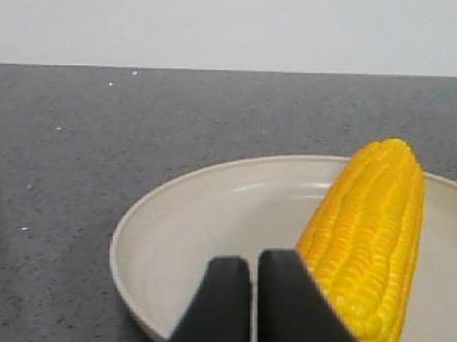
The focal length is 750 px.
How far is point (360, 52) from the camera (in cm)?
66.9
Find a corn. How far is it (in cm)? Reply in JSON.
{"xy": [360, 240], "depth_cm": 29.4}
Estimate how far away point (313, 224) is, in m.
0.32
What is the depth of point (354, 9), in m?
0.66
